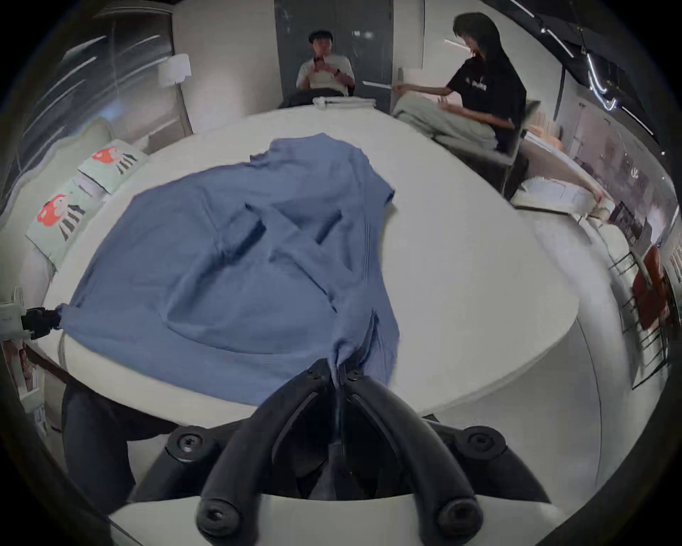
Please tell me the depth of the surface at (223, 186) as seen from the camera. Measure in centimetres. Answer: The surface at (223, 186) sits about 28.6 cm away.
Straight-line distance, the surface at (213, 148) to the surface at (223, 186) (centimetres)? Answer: Estimated: 41.6 cm.
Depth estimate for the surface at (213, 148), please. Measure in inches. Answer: Looks like 19.8 in.
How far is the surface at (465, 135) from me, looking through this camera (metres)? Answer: The depth is 0.687 m.
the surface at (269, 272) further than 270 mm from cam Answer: No
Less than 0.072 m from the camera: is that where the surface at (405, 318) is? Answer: No
